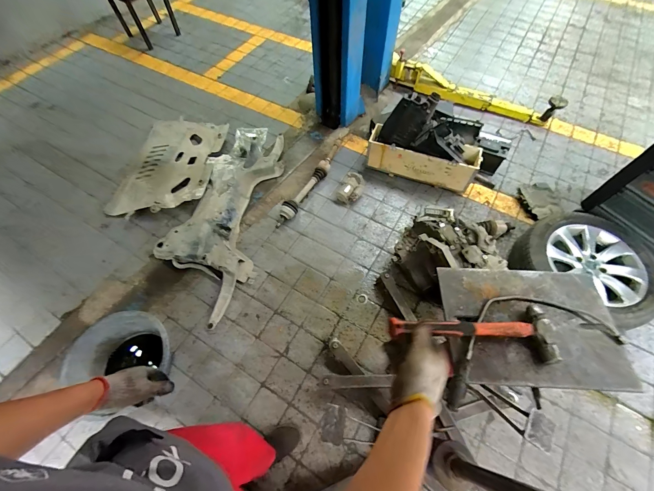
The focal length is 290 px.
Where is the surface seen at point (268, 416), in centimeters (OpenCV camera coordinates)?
(-26.0, 76.1, 128.9)

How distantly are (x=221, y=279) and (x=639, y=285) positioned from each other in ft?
6.652

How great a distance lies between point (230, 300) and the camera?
4.979 feet

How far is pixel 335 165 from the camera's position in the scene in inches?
79.99

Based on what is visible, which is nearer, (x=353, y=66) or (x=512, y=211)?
(x=512, y=211)

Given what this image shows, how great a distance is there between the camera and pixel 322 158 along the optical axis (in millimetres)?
2058

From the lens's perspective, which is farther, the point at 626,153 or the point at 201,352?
the point at 626,153

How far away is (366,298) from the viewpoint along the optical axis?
154.3cm

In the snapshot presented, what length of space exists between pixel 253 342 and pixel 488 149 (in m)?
1.796

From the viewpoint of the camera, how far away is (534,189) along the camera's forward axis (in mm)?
1838

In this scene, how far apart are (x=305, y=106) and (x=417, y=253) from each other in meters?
1.681

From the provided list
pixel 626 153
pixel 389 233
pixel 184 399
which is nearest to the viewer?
pixel 184 399

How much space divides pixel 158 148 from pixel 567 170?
2.825 metres

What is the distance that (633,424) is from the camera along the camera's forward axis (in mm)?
1238

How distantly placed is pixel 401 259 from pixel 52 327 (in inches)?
72.15

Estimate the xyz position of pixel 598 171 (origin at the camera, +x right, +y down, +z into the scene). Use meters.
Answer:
(1.773, -0.481, 1.887)

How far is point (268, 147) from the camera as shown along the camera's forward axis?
7.011ft

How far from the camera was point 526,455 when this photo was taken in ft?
3.997

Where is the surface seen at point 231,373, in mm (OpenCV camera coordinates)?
(-458, 610, 1379)

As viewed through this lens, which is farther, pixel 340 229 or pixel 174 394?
pixel 340 229

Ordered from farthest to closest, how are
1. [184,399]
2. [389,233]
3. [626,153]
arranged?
[626,153] > [389,233] > [184,399]

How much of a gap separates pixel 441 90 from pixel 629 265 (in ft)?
5.272

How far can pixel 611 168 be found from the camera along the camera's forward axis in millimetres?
1903
